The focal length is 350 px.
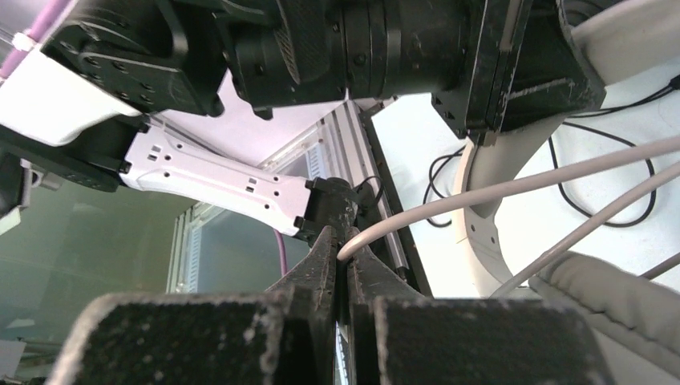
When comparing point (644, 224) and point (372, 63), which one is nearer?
point (372, 63)

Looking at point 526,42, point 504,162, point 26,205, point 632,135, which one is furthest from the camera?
point 26,205

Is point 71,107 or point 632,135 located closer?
point 71,107

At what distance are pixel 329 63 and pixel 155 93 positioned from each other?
0.09 meters

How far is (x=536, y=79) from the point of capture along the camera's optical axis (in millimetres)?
185

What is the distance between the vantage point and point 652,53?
6.78 inches

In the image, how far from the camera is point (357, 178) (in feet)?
1.93

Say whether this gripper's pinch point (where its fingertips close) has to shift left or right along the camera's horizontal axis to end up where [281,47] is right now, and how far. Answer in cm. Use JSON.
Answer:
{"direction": "left", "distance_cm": 2.6}

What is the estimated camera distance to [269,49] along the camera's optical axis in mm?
149

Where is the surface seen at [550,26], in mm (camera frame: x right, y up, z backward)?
(102, 82, -168)

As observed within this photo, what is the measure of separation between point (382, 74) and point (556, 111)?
0.11 metres

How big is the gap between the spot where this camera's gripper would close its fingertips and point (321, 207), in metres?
0.26

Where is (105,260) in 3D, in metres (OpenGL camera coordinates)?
(-0.949, -0.269, -1.365)

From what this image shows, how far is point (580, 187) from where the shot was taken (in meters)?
0.38

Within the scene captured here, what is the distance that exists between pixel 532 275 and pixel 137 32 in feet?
0.65

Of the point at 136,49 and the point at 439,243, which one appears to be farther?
the point at 439,243

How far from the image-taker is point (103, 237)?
4.240 feet

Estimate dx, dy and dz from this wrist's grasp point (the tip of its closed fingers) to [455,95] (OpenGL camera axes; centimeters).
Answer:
(5.8, 6.8, -2.8)

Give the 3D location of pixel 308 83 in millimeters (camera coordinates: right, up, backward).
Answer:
(-16, 51, -158)

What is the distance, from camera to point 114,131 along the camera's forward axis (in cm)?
35.0

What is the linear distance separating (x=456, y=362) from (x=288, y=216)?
1.213 feet

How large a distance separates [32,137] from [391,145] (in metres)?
0.45

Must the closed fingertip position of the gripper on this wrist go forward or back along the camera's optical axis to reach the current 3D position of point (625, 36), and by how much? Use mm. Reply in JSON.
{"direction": "forward", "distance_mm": 22}

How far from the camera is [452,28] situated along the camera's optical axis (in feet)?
0.50

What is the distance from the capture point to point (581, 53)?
185 millimetres

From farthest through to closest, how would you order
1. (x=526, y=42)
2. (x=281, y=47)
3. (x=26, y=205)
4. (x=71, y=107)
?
(x=26, y=205) > (x=71, y=107) > (x=526, y=42) > (x=281, y=47)

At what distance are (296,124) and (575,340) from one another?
721 mm
